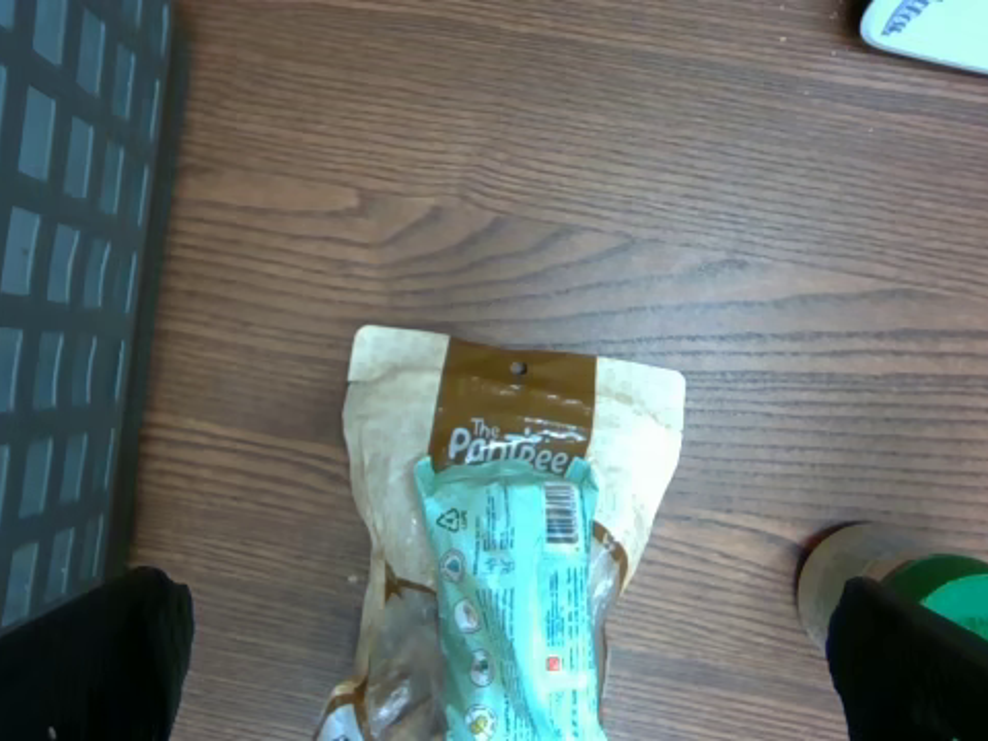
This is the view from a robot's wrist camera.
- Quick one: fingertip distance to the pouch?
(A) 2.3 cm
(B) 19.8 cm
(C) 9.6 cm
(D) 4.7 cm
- B
